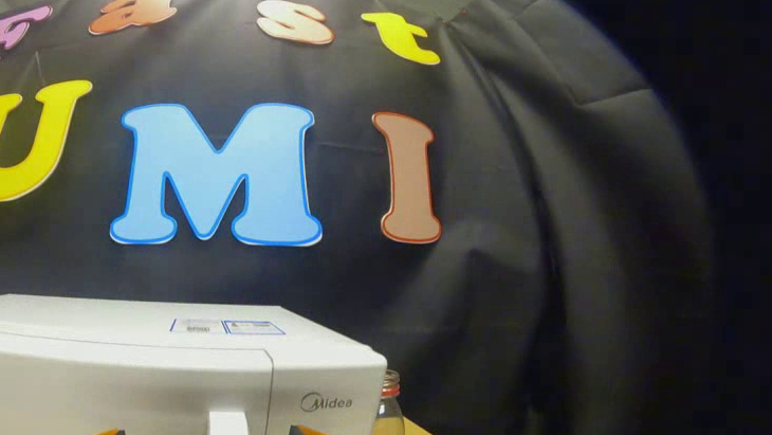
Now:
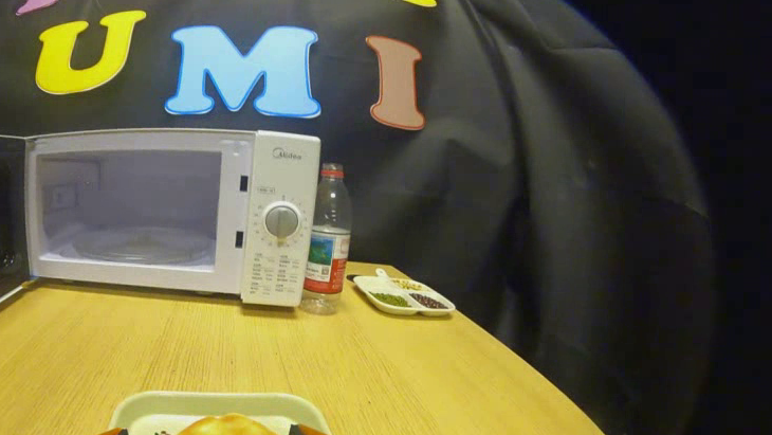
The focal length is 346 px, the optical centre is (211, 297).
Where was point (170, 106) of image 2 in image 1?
[117, 231]
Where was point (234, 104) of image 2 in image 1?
[204, 228]
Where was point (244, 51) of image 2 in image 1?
[218, 142]
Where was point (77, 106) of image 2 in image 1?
[2, 218]
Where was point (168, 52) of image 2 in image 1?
[117, 144]
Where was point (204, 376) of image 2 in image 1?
out of view
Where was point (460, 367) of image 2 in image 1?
out of view
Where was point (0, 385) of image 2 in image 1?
out of view
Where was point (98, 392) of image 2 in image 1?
out of view
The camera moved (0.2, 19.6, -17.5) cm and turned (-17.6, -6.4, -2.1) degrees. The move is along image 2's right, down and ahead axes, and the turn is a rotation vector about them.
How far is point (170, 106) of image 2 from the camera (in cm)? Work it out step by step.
Same point in image 1: (117, 231)
Lens distortion: too large to triangulate
Estimated depth: about 67.0 cm
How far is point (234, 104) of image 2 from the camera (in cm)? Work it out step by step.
Same point in image 1: (204, 228)
Lens distortion: too large to triangulate
Estimated depth: about 65.0 cm
